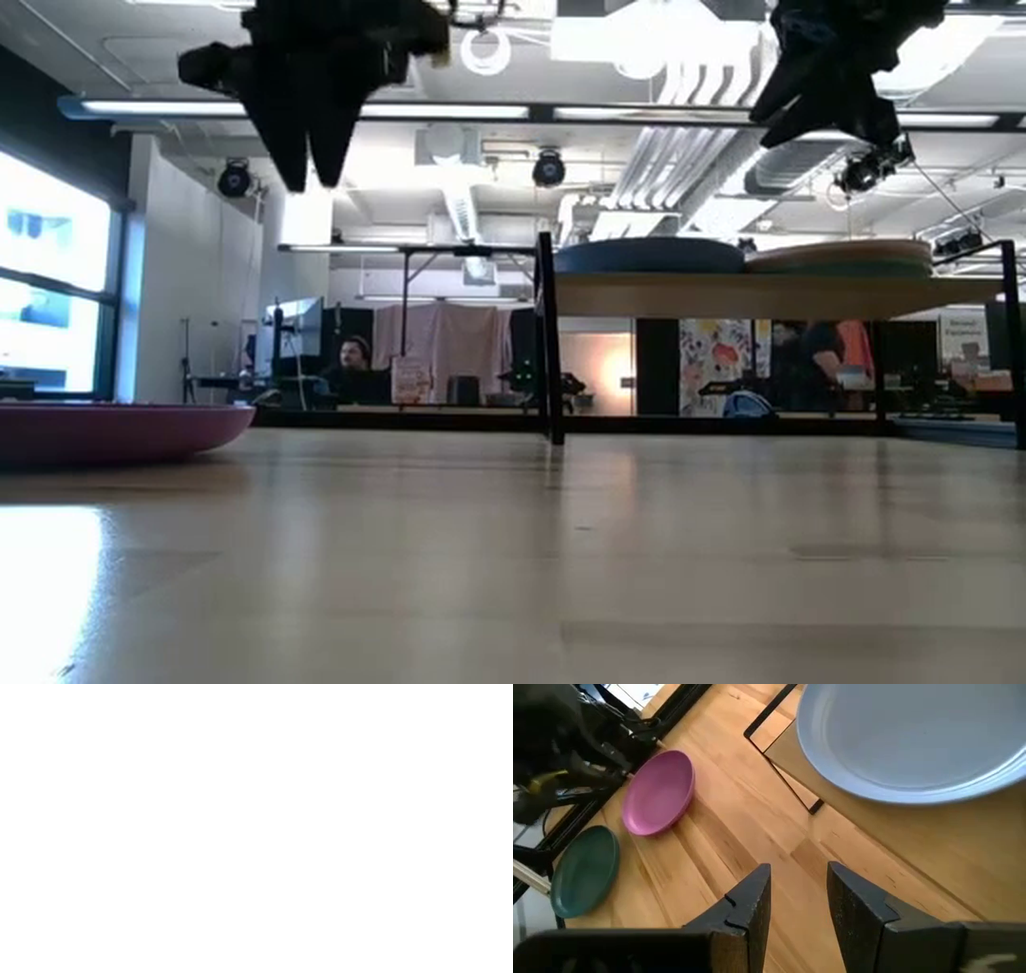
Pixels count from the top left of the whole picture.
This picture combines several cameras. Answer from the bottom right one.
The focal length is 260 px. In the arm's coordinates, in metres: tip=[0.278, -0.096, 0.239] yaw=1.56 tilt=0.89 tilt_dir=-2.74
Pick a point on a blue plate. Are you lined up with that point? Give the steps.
Blue plate: pixel (922, 732)
Going straight down, the gripper lands at: (874, 922)
Error right in the image ~ 0.077 m
Error up in the image ~ 0.136 m
Image right, in the arm's axes = (cos(yaw), sin(yaw)) = (cos(1.56), sin(1.56)) = (0.011, 1.000)
Image up, in the arm's axes = (-sin(yaw), cos(yaw)) = (-1.000, 0.011)
Move = error right * image right + error up * image up = 0.077 * (0.011, 1.000) + 0.136 * (-1.000, 0.011) = (-0.135, 0.078) m
Target = tip + move = (0.278, -0.096) + (-0.135, 0.078) = (0.143, -0.018) m
Distance to move = sqrt((-0.135)**2 + 0.078**2) = 0.156 m
Lined up (within 0.02 m)? 0.156 >= 0.02, so no
